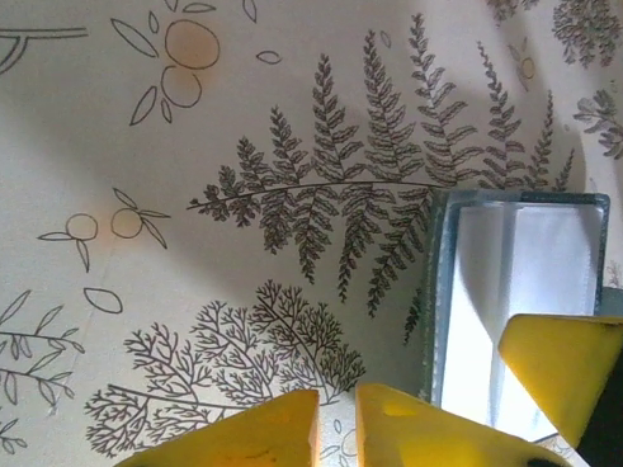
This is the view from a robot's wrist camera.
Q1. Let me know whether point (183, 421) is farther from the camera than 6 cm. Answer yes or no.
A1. yes

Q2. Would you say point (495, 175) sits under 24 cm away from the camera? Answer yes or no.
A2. yes

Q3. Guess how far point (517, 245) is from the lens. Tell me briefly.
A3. 17.0 cm from the camera.

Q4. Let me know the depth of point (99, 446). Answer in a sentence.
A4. Point (99, 446) sits about 11.3 cm away.

